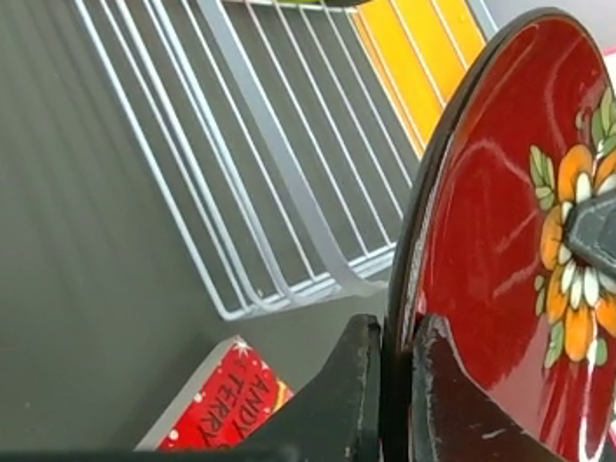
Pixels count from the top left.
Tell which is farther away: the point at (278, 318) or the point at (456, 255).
point at (278, 318)
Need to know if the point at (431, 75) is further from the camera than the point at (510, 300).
Yes
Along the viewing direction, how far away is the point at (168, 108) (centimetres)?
40.7
